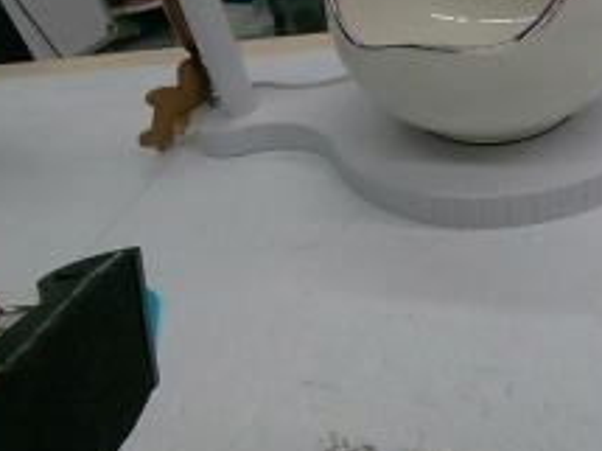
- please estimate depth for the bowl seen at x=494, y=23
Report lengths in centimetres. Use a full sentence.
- In this image, the depth of the bowl seen at x=494, y=23 is roughly 28.1 centimetres.
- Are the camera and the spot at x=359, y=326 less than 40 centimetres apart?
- Yes
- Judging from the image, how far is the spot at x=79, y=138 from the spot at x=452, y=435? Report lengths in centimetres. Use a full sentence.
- Going straight from the spot at x=79, y=138 to the spot at x=452, y=435 covers 32.7 centimetres.
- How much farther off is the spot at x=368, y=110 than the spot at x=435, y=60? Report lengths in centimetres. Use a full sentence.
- The distance from the camera to the spot at x=368, y=110 minus the distance to the spot at x=435, y=60 comes out to 9.5 centimetres.
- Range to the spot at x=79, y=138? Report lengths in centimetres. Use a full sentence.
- Along the camera's viewing axis, the spot at x=79, y=138 is 41.4 centimetres out.
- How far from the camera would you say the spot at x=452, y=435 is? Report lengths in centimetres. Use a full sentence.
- The range from the camera to the spot at x=452, y=435 is 17.1 centimetres.
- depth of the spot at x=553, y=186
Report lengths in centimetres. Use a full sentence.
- In this image, the depth of the spot at x=553, y=186 is roughly 22.3 centimetres.
